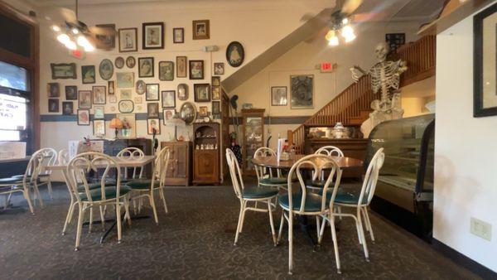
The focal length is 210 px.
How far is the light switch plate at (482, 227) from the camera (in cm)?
174.0
